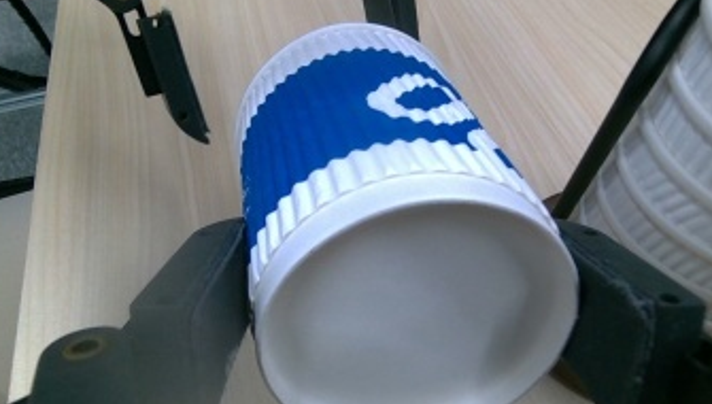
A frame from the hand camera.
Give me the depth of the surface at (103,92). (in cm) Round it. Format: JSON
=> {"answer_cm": 29}
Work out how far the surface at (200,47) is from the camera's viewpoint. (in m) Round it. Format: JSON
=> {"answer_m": 0.32}
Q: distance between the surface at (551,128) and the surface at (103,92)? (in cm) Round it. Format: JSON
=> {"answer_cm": 28}
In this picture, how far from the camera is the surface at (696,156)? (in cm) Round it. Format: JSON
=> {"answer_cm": 12}
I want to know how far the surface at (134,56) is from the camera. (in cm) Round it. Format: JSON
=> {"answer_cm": 14}
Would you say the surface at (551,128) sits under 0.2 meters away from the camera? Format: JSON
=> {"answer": false}
